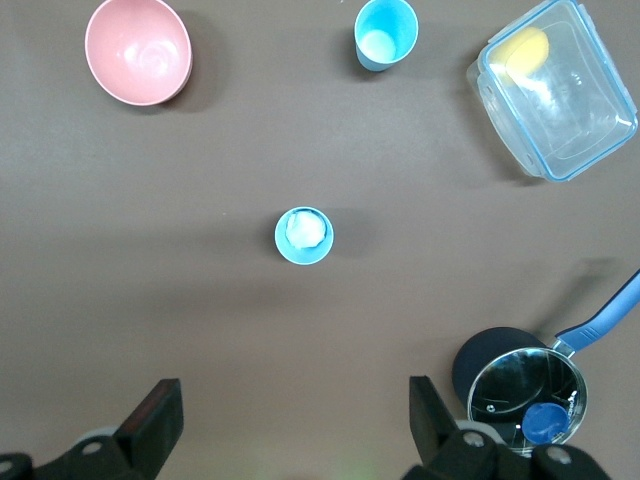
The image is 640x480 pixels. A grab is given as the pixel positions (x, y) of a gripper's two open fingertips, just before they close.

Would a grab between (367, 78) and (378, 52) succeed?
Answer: Yes

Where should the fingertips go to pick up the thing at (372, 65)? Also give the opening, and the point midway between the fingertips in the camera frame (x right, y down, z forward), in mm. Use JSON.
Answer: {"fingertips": [[366, 74], [375, 55]], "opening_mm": 27, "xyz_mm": [65, -238, 519]}

